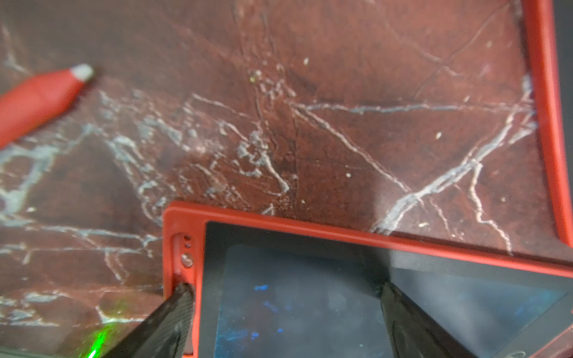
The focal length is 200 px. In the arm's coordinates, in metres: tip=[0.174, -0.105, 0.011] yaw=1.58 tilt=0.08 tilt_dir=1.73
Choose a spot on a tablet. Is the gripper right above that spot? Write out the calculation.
Tablet: at (294, 263)
Spot straight below the gripper: (285, 291)
Gap right in the image ≈ 0.004 m
Gap up in the image ≈ 0.020 m
Image right, in the arm's axes = (cos(yaw), sin(yaw)) = (cos(1.58), sin(1.58)) = (-0.009, 1.000)
Image up, in the arm's axes = (-sin(yaw), cos(yaw)) = (-1.000, -0.009)
Move = gap right * image right + gap up * image up = 0.004 * (-0.009, 1.000) + 0.020 * (-1.000, -0.009) = (-0.020, 0.004) m
Goal = tip + move = (0.174, -0.105) + (-0.020, 0.004) = (0.154, -0.101) m
Length of the move = sqrt((-0.020)^2 + 0.004^2) = 0.02040 m
Lined up (within 0.02 m)? 0.02040 >= 0.02, so no
